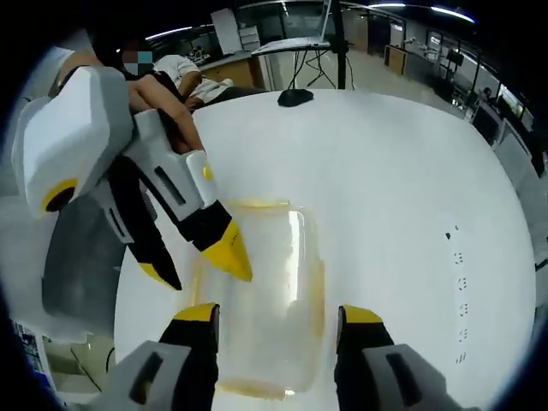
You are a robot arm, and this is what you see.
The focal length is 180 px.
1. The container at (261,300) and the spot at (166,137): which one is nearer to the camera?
spot at (166,137)
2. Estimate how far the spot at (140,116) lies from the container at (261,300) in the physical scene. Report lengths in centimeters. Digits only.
21.0
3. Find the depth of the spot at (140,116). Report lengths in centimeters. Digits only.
6.1
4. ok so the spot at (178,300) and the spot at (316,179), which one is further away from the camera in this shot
spot at (316,179)
